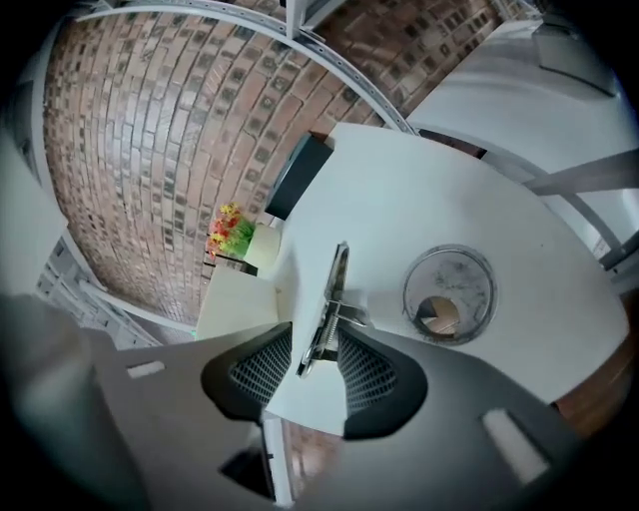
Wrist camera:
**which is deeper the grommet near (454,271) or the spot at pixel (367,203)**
The spot at pixel (367,203) is more distant.

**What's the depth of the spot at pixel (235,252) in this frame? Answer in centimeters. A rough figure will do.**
That's 36 cm.

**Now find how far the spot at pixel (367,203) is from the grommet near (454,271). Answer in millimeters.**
Roughly 119 mm.

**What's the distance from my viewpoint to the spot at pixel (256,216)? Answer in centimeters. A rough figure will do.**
Looks like 57 cm.

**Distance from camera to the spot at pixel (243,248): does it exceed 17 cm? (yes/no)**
yes

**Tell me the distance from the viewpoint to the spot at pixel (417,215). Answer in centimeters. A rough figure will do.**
Looks like 11 cm.

